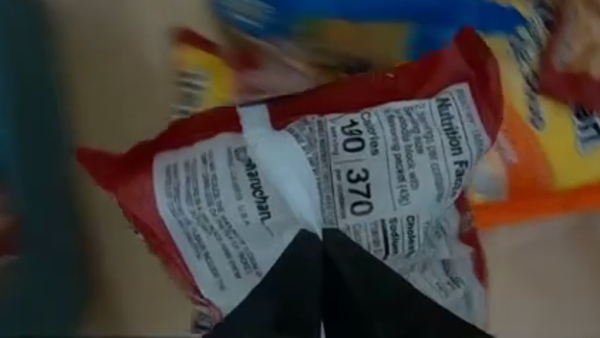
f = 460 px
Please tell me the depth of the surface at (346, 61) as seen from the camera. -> The camera is 9.3 inches from the surface at (346, 61).
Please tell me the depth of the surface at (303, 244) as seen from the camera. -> The camera is 3.7 inches from the surface at (303, 244).
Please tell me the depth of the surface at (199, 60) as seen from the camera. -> The camera is 10.1 inches from the surface at (199, 60).
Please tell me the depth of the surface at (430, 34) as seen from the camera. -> The camera is 8.3 inches from the surface at (430, 34).
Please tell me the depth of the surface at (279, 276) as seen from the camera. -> The camera is 3.1 inches from the surface at (279, 276).
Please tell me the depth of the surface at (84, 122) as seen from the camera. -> The camera is 10.7 inches from the surface at (84, 122).
